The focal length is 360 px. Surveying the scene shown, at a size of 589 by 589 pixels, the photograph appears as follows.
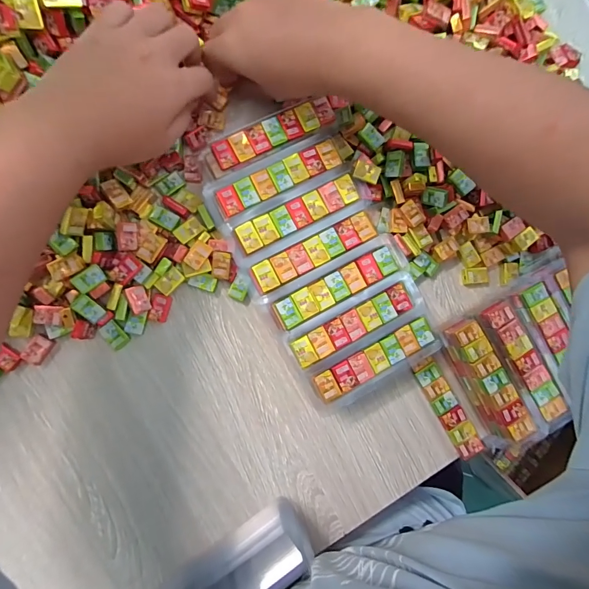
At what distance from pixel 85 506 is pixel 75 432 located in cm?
6.8

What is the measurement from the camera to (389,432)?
37.2 centimetres

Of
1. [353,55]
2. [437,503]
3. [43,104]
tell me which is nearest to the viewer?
[43,104]

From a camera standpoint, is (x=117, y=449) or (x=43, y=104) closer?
(x=43, y=104)

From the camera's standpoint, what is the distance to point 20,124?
0.22 m

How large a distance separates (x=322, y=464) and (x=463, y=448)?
14.6 centimetres

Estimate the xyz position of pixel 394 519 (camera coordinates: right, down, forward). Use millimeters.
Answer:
(115, 259, 415)

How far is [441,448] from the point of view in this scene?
375 mm

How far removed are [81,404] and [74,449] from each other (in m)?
0.04

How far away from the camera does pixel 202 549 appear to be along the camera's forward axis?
1.106 feet

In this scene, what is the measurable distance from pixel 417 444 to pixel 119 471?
296 millimetres

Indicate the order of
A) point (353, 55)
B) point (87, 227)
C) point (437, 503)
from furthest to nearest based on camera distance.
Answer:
point (437, 503)
point (87, 227)
point (353, 55)

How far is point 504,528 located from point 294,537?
163 mm

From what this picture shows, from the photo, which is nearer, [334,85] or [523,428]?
[334,85]

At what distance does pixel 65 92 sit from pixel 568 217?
0.35 m

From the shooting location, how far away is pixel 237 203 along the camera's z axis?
329 millimetres

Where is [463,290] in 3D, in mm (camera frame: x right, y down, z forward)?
(186, -5, 397)

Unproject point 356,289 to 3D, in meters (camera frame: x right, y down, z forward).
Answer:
(0.058, -0.005, 0.336)

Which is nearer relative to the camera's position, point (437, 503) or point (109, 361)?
point (109, 361)

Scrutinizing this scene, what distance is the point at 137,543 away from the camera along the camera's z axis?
335mm

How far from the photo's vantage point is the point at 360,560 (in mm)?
296

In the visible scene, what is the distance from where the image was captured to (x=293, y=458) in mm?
359

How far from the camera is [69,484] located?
0.33 metres
